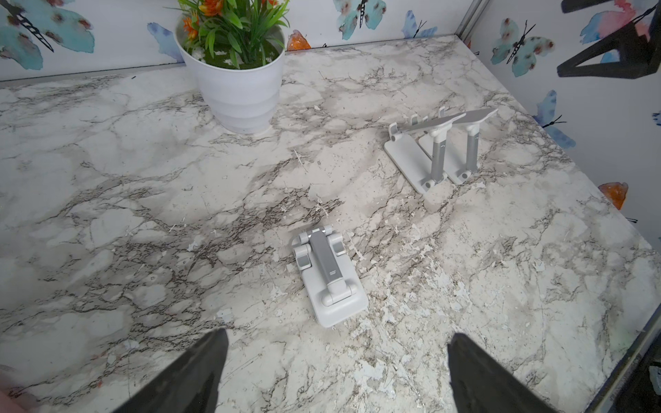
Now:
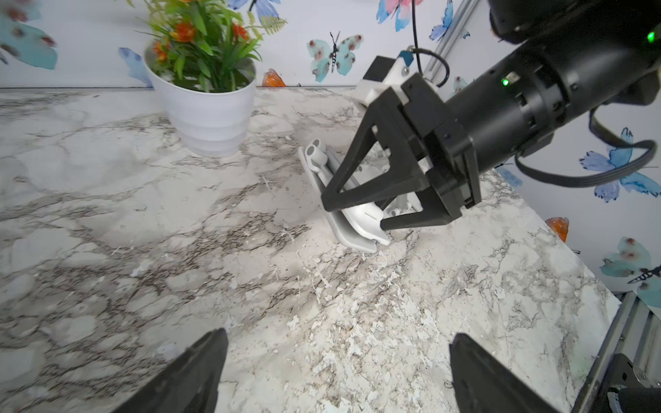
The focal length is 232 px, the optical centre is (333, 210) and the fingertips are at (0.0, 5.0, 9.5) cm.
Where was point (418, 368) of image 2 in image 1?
[449, 336]
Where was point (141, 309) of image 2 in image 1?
[200, 280]
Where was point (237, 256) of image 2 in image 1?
[276, 231]
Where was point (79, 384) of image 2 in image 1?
[161, 340]
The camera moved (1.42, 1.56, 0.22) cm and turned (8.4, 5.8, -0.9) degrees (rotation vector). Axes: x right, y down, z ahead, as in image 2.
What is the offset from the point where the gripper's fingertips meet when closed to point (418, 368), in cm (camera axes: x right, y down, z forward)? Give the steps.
In image 1: (449, 336)
Lens distortion: small
Corrected for the turn = (449, 336) rotated by (-8.4, -5.8, 0.9) degrees = (428, 379)
Shift in y = 379 - 368 = 11 px
Pixels from centre = 379 - 210 = 169 px
Depth = (focal length × move down - pixels from centre × move ahead) / shift = (232 × 1.56 - 169 × 0.22) / 11 = (361.92 - 37.18) / 11 = 324.74 / 11 = 29.5 cm
Right of the camera ≈ 10.7 cm
Down from the camera ≈ 18.9 cm
From the fingertips = (right, down, depth) - fingertips = (10.7, 18.9, 29.5) - (0.0, 5.0, 9.5) = (10.7, 13.9, 20.0) cm
Would the fingertips close on that exact spot? no
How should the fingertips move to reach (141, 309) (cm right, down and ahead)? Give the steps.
In image 1: (200, 280)
Lens distortion: small
Corrected for the turn = (200, 280) rotated by (-8.4, -5.8, 0.9) degrees = (156, 323)
Shift in x = 156 - 141 = 15 px
Pixels from centre = 156 - 333 = -177 px
Depth = (focal length × move right - pixels from centre × move ahead) / shift = (232 × 1.42 - (-177) × 0.22) / 15 = (329.44 - (-38.94)) / 15 = 368.38 / 15 = 24.6 cm
Right of the camera ≈ -20.5 cm
Down from the camera ≈ 9.8 cm
From the fingertips = (right, down, depth) - fingertips = (-20.5, 9.8, 24.6) - (0.0, 5.0, 9.5) = (-20.5, 4.8, 15.1) cm
Would the fingertips close on that exact spot? no
